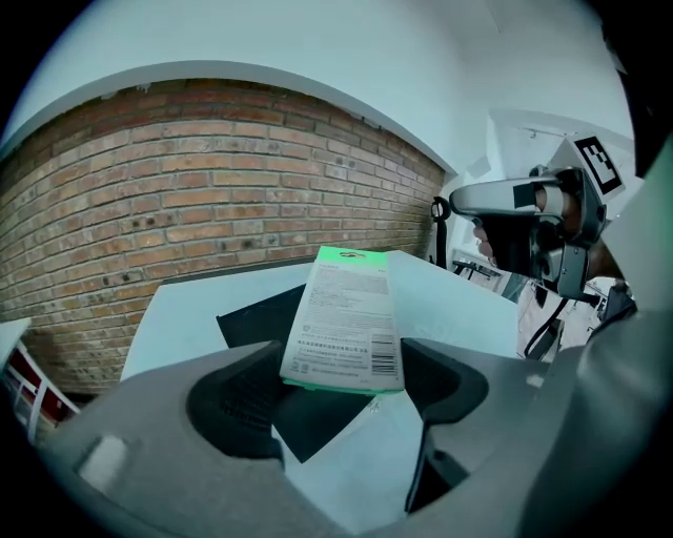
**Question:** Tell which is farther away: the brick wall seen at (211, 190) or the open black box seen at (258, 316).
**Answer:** The brick wall is further.

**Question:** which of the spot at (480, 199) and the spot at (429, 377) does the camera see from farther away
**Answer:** That's the spot at (480, 199).

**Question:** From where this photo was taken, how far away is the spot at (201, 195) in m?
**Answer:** That's 0.392 metres.

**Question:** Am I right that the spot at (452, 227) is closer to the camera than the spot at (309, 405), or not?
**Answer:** no

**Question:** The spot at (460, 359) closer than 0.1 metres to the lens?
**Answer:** yes

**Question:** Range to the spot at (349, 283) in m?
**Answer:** Maybe 0.123 metres.

